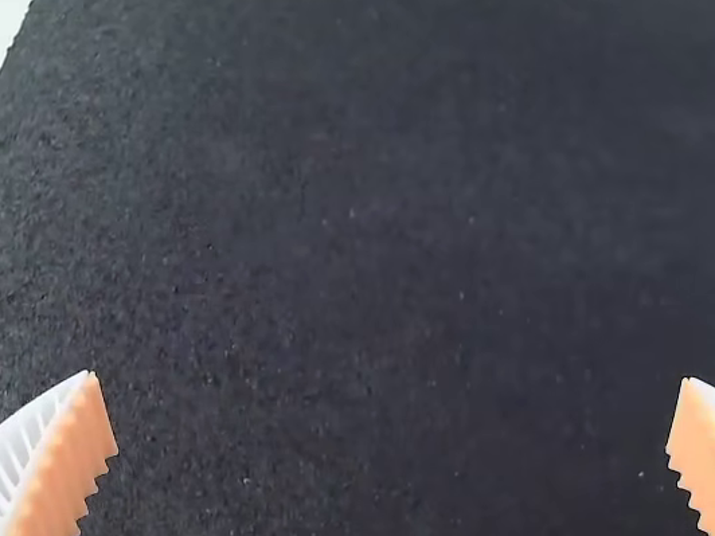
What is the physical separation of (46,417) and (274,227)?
14.9cm

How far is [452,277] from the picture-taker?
24.1cm

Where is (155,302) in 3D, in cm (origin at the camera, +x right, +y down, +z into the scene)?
(-6.6, 1.1, 23.4)

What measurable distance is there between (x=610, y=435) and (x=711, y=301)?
0.221 feet

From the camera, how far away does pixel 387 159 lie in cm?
26.7

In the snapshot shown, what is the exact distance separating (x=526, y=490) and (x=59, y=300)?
0.16m

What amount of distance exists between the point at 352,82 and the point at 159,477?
170 millimetres

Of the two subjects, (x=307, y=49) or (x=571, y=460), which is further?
(x=307, y=49)

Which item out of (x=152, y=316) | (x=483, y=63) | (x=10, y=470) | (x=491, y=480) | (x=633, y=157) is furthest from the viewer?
(x=483, y=63)

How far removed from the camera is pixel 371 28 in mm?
308

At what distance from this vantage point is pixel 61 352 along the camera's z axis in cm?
22.4

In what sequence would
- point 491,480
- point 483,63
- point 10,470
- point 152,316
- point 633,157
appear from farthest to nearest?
point 483,63 → point 633,157 → point 152,316 → point 491,480 → point 10,470

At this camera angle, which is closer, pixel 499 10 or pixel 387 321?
pixel 387 321

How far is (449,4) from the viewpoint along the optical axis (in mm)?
319

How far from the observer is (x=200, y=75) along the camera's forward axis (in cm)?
29.1

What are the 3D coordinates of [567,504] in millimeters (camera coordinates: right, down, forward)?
(61, 69, 200)

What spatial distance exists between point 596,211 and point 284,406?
13.0 centimetres

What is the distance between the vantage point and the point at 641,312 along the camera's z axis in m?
0.23

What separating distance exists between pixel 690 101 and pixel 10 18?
1.106ft

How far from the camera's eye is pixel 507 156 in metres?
0.27

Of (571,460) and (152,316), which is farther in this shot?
(152,316)

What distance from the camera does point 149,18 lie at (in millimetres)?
314

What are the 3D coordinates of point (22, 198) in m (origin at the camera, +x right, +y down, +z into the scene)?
(-0.130, -0.027, 0.257)
